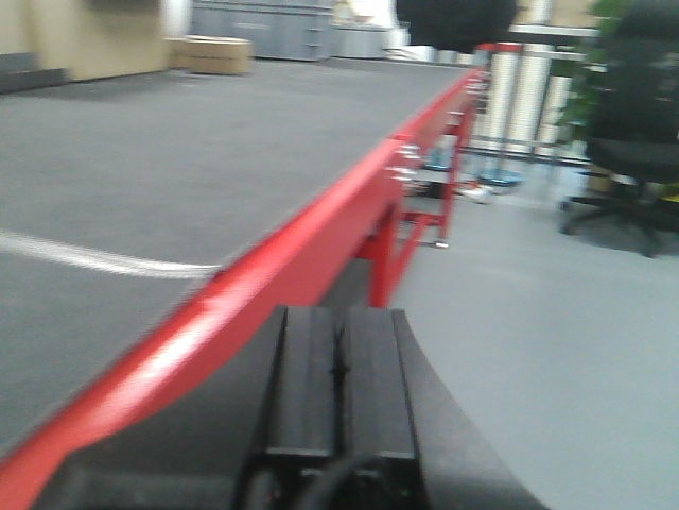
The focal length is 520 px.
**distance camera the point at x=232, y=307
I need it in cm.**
40.0 centimeters

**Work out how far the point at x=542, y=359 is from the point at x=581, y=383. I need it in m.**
0.163 meters

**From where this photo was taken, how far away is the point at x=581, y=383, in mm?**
1954 millimeters

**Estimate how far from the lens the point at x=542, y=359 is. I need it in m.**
2.074 meters

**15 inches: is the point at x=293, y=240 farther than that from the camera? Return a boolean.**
true

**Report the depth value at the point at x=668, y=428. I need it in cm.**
174.3 centimeters

